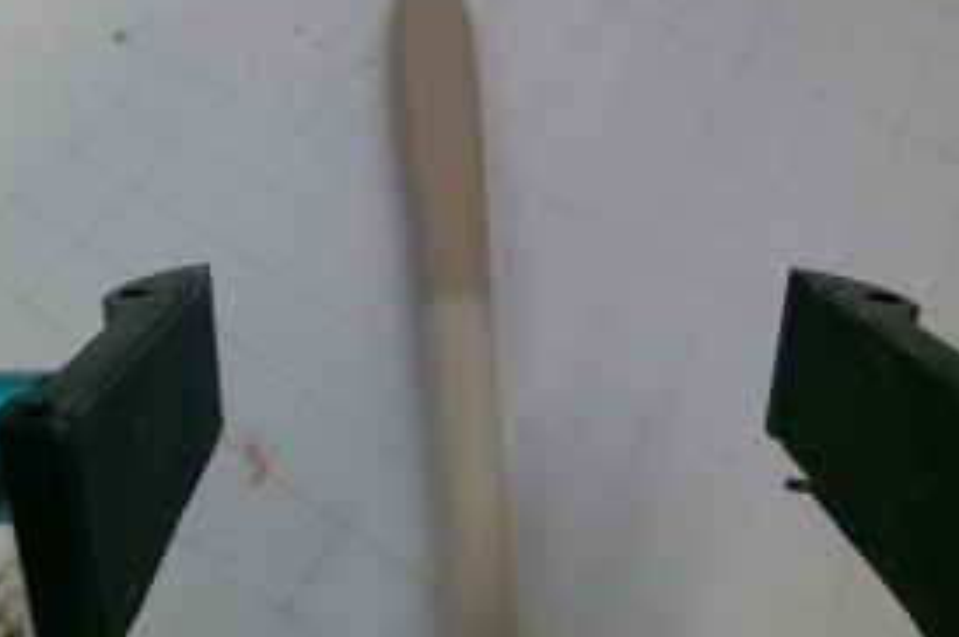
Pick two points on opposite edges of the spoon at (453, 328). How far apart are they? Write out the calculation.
Physical size ≈ 1.7 cm
Edge pixels: (420, 331), (493, 325)
Apparent size = √((493 - 420)² + (331 - 325)²) = 73 px
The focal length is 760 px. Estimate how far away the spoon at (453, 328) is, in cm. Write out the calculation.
Depth = focal length × physical size / apparent size = 760 × 1.7 / 73 = 17.7 cm
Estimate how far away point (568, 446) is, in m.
0.171
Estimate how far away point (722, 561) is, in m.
0.160
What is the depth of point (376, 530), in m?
0.161
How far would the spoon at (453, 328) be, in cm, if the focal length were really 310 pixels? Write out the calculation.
Depth = focal length × physical size / apparent size = 310 × 1.7 / 73 = 7.2 cm
